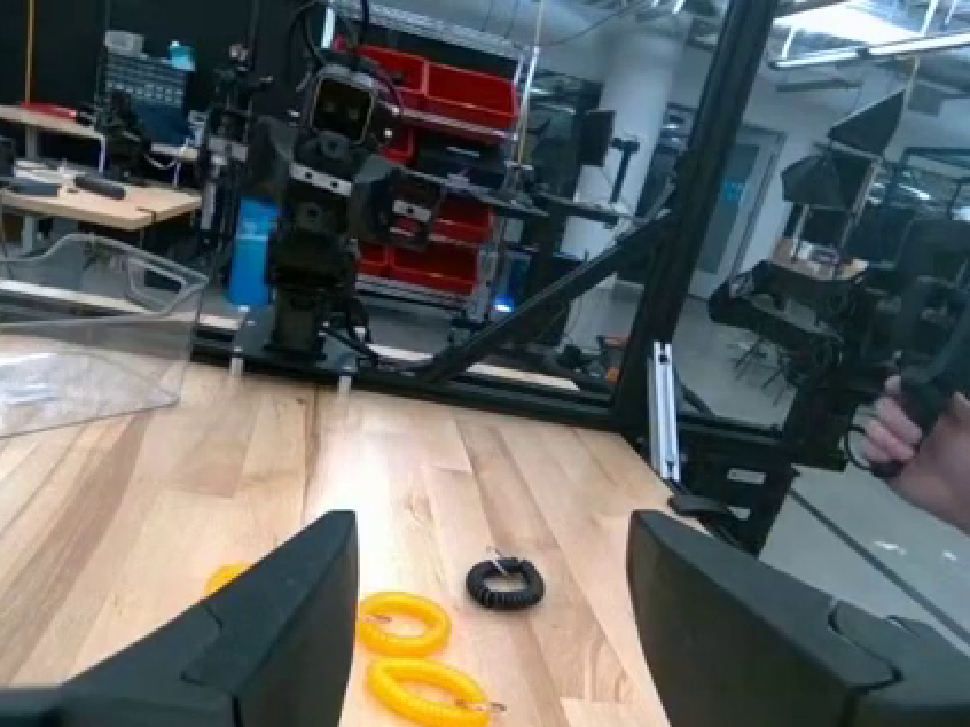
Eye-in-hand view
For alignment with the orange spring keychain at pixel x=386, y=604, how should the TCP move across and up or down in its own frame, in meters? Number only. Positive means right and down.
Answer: [-0.036, 0.187]
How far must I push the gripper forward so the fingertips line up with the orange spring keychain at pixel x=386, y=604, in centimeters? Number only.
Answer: 26.4
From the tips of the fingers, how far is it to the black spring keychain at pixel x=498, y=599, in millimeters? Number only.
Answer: 349
